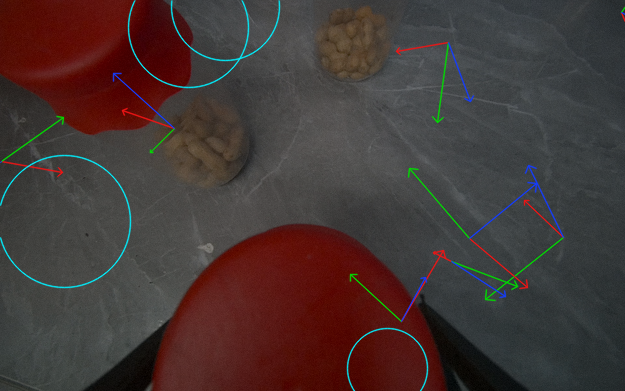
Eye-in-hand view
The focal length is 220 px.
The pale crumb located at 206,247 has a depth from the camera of 18.7 cm.
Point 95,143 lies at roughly 22.0 cm from the camera.
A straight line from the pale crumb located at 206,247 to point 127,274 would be 7.0 cm long.
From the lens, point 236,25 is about 24.8 cm away.
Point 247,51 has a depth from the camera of 23.8 cm.
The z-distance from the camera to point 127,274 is 18.6 cm.
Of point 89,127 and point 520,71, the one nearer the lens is point 89,127.
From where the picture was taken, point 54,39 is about 8.0 cm away.
